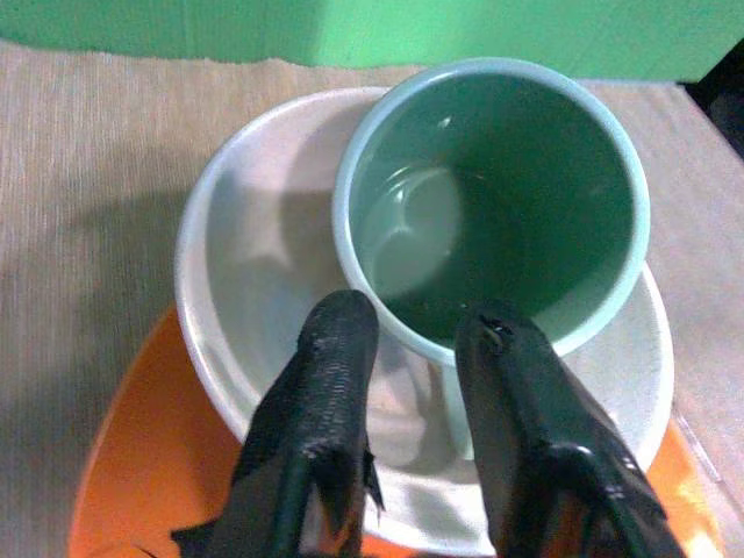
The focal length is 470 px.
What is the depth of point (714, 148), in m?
0.385
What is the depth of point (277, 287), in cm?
17.2
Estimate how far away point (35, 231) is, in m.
0.196
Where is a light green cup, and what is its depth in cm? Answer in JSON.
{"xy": [492, 183], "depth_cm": 18.2}
